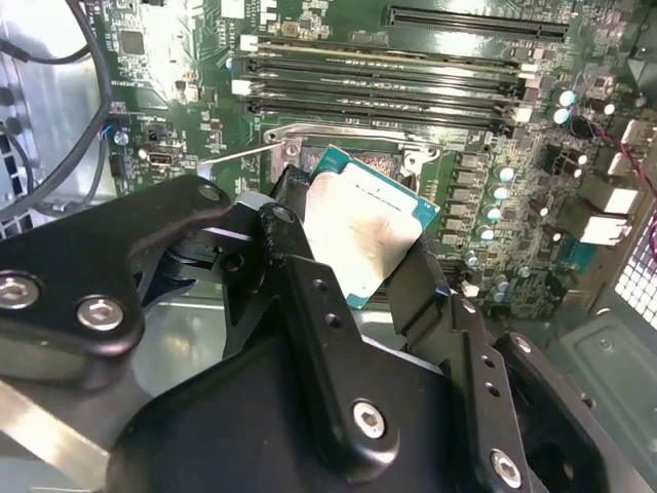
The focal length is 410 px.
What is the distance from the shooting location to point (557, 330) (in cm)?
28.5

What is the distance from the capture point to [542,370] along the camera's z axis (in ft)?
0.355

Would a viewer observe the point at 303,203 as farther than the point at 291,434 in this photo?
Yes

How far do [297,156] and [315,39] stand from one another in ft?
0.207

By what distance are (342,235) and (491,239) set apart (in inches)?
6.28

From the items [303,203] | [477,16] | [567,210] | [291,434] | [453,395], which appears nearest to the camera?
[291,434]

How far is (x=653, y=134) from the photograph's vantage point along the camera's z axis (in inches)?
8.60

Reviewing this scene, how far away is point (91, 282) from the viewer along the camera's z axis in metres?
0.067

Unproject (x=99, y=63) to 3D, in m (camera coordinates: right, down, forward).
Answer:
(-0.118, -0.093, 0.208)

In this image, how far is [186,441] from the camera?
0.184ft

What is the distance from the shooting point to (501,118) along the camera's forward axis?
0.225 m

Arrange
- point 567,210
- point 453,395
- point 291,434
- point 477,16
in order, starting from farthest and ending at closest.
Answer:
point 567,210, point 477,16, point 453,395, point 291,434

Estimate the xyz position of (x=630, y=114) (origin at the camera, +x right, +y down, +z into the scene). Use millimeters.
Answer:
(167, -71, 221)

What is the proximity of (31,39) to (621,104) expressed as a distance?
1.076 ft

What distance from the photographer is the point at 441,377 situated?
94 mm

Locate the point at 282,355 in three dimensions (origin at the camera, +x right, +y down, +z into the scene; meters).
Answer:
(-0.008, 0.021, 0.077)

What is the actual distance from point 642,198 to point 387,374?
8.63 inches

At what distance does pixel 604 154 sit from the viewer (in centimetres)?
23.3

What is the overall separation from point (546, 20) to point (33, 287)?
0.247 m

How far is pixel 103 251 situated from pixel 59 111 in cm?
22.2

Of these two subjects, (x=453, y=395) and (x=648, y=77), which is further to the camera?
(x=648, y=77)

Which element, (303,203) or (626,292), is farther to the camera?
(626,292)

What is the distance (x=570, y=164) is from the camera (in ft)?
0.780
